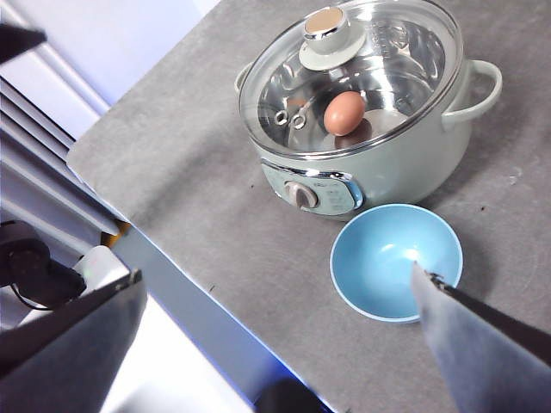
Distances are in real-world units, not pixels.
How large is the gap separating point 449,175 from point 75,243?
1616 mm

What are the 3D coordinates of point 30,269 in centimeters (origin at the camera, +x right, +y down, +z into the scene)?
(-31.3, 8.0, 48.4)

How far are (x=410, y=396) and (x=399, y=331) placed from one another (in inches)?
2.24

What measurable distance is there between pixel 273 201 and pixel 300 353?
20.5 centimetres

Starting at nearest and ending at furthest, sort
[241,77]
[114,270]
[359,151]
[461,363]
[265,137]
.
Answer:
[461,363]
[359,151]
[265,137]
[241,77]
[114,270]

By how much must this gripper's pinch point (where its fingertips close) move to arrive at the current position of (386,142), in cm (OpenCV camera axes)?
(9.3, -8.2, 21.1)

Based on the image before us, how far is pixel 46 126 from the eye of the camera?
54.32 inches

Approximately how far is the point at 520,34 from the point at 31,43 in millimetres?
579

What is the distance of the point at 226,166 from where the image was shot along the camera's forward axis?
604 millimetres

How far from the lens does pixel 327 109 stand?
467mm

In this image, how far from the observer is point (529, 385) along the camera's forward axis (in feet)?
0.269

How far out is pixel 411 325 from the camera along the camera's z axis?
1.240ft

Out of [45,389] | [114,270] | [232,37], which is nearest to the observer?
[45,389]

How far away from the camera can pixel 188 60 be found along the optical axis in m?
0.834

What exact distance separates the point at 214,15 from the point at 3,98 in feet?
2.697

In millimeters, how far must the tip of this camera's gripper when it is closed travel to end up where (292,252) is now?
343

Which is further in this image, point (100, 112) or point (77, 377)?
point (100, 112)

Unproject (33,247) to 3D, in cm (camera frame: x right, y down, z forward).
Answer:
(-30.9, 5.2, 48.4)

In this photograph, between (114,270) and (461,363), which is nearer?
(461,363)

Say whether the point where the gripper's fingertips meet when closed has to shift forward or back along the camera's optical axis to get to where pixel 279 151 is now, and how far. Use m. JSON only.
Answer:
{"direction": "forward", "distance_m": 0.259}

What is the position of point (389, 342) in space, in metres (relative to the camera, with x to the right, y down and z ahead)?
(0.103, 0.133, 0.376)

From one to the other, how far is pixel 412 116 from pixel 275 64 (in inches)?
8.20

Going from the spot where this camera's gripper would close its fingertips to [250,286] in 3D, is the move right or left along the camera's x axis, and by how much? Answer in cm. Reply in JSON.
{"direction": "left", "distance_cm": 3.8}

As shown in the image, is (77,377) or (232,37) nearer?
(77,377)

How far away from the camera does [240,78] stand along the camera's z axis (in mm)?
503

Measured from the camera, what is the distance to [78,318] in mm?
93

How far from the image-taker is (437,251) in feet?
1.251
